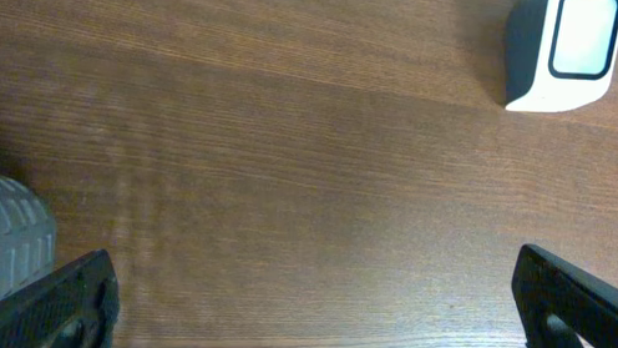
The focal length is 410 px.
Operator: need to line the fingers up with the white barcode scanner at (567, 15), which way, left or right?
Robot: Right, that's it.
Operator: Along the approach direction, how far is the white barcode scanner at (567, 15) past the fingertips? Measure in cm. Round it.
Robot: Something like 32 centimetres.
